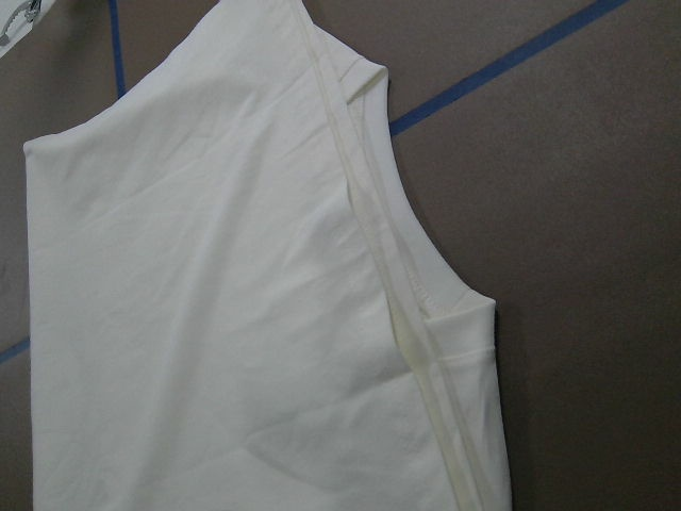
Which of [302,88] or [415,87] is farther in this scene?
[302,88]

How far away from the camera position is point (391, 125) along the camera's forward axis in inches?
11.97

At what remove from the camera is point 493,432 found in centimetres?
22.4

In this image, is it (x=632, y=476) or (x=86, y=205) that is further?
(x=86, y=205)

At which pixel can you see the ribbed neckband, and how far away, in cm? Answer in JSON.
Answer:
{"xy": [426, 302], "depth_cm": 25.6}

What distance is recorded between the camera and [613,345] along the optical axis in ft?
0.70

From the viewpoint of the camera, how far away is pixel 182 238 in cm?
35.8

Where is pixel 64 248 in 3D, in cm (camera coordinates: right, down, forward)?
(-24.0, -0.5, 42.5)

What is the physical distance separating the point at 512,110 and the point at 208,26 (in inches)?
11.25

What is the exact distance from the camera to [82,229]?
0.42 metres

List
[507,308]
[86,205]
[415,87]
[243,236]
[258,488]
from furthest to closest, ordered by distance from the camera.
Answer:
1. [86,205]
2. [243,236]
3. [415,87]
4. [258,488]
5. [507,308]

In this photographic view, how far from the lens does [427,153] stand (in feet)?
0.94

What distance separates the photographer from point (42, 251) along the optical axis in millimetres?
438

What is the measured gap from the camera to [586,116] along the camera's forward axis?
0.814 ft

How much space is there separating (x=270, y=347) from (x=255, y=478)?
2.82 inches

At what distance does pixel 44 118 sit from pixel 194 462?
0.41 metres

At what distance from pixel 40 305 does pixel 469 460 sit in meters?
0.37

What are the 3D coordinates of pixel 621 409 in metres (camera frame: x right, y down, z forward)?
(0.117, 0.065, 0.206)
